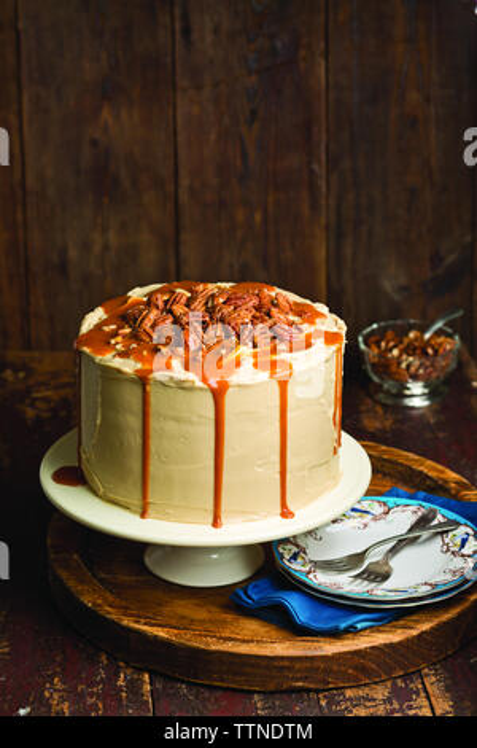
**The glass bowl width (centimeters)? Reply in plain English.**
In reality, the glass bowl is 9.6 cm wide.

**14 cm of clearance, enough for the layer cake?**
no

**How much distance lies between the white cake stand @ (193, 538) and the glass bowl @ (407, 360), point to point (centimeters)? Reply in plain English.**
Going straight from the white cake stand @ (193, 538) to the glass bowl @ (407, 360) covers 60.2 cm.

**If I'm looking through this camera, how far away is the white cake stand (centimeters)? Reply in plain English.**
From the viewpoint of this photo, the white cake stand is 116.0 cm away.

